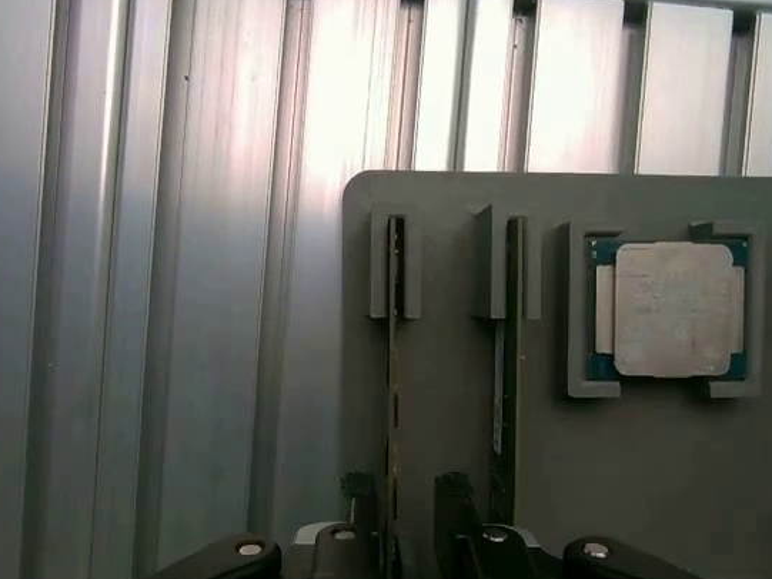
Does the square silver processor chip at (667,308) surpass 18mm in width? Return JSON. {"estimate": true}
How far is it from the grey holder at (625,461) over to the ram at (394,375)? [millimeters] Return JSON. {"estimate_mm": 88}
